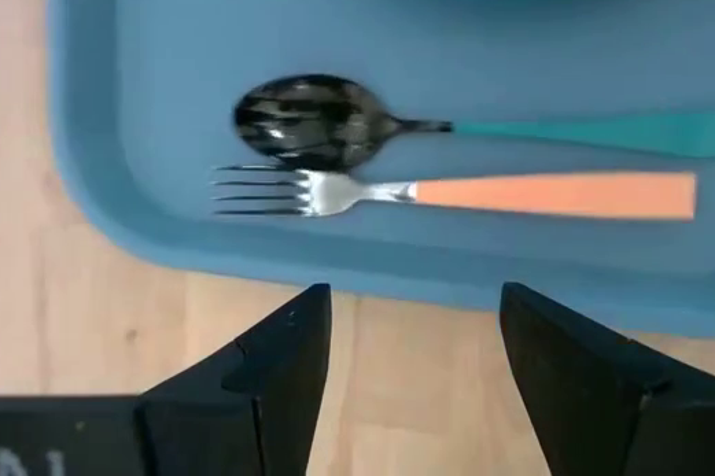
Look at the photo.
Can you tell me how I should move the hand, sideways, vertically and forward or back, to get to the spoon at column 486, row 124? Right by 3.7 cm, up by 3.4 cm, forward by 10.2 cm
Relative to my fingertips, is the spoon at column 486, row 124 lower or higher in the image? Higher
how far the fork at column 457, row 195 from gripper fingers 9.6 cm
